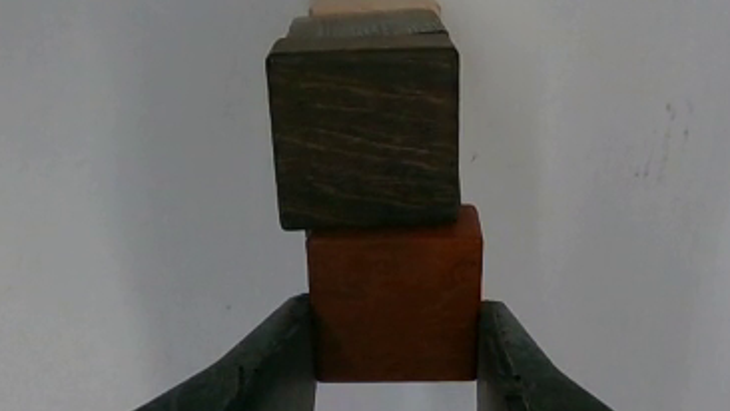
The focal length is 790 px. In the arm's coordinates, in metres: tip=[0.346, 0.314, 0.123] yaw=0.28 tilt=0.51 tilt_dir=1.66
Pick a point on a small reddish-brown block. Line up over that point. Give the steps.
Small reddish-brown block: pixel (393, 290)
Going straight down, the gripper lands at: (396, 314)
Offset right in the picture ≈ 0.000 m
Offset up in the picture ≈ 0.010 m
Picture right, in the arm's axes = (cos(yaw), sin(yaw)) = (cos(0.28), sin(0.28)) = (0.961, 0.276)
Picture up, in the arm's axes = (-sin(yaw), cos(yaw)) = (-0.276, 0.961)
Move = offset right · picture right + offset up · picture up = 0.000 · (0.961, 0.276) + 0.010 · (-0.276, 0.961) = (-0.003, 0.010) m
Target = tip + move = (0.346, 0.314) + (-0.003, 0.010) = (0.343, 0.324) m
Length of the move = √((-0.003)² + 0.010²) = 0.010 m
Lined up to begin with (within 0.02 m)? 0.010 < 0.02, so yes
